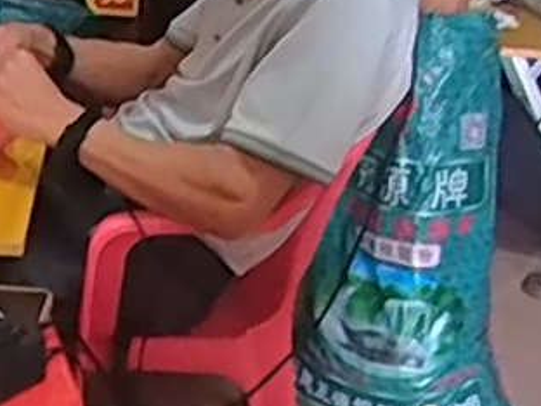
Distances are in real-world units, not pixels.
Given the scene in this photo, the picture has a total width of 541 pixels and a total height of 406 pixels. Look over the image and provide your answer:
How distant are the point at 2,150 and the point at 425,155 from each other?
1.912ft

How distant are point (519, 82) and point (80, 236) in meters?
1.189

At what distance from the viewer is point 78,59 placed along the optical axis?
135.1 cm

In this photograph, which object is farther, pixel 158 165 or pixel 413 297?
pixel 413 297

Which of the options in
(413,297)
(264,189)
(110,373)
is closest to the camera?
(264,189)

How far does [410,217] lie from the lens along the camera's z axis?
1.448 meters

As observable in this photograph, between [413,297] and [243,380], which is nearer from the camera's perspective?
[243,380]

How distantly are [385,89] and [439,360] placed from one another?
572mm

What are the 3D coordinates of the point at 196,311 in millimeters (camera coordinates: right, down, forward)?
(-91, 132, 1233)

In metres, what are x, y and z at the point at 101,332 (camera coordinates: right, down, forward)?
(-0.193, 0.148, 1.139)

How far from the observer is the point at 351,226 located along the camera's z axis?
150.0 centimetres

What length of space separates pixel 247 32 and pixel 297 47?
9.2 centimetres

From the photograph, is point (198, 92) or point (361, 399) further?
point (361, 399)

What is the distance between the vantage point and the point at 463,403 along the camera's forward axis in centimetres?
154.1

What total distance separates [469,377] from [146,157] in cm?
70.4

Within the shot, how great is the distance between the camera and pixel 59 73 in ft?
4.364

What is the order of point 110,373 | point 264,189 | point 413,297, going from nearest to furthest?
1. point 264,189
2. point 110,373
3. point 413,297

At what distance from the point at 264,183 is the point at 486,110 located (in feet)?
1.691

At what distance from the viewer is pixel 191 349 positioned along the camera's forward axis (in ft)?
3.919

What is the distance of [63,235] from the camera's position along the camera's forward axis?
1.155m

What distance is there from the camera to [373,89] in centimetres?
106.5

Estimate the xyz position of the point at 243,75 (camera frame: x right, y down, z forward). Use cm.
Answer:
(-3.0, -14.0, 110.0)

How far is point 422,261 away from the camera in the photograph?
1473 millimetres
